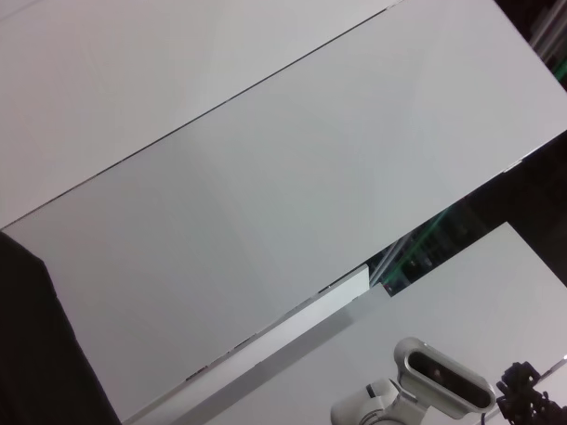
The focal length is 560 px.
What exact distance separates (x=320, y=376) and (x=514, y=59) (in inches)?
36.80

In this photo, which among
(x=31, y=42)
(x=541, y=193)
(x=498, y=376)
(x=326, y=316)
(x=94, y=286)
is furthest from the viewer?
(x=541, y=193)

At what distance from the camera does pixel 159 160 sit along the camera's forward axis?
1023 millimetres

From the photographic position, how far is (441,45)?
1.116m

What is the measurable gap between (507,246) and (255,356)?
1721 mm

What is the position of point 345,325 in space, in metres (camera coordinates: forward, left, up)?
(3.312, -0.361, -0.661)

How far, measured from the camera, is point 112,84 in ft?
2.776

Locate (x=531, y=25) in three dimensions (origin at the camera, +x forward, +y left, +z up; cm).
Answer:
(314.8, -135.4, 102.7)

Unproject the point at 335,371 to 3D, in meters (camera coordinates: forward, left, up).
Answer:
(1.560, -0.142, -0.439)

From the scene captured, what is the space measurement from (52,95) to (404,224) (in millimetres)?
623

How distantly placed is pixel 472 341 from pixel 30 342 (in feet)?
3.987

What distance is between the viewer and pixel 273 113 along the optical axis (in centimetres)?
106.1

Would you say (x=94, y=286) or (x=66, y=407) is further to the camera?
(x=94, y=286)

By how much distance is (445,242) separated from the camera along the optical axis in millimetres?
5940

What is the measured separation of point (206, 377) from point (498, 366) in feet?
5.271

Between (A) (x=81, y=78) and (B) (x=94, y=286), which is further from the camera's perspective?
(B) (x=94, y=286)

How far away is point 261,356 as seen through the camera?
10.255 ft

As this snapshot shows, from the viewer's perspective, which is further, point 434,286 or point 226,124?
point 434,286

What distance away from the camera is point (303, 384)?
155.0cm

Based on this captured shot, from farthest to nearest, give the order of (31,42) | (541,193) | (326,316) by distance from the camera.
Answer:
1. (541,193)
2. (326,316)
3. (31,42)

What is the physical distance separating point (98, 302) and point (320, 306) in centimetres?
220.2

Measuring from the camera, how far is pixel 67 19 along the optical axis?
27.83 inches

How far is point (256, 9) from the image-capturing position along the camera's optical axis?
0.901 metres
